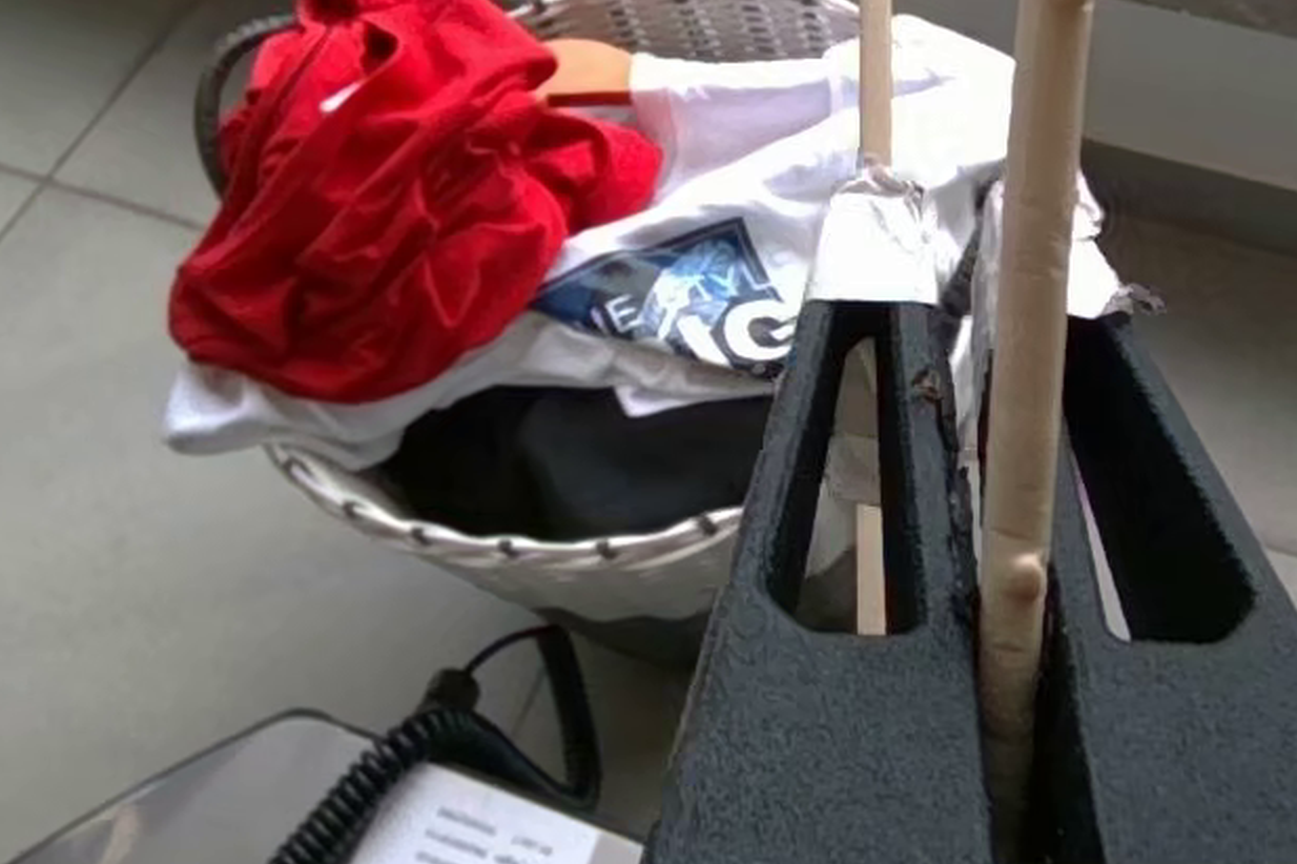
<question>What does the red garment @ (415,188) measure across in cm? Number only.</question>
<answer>20</answer>
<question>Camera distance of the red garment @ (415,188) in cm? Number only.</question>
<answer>59</answer>
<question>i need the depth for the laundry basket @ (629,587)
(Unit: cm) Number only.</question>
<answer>60</answer>
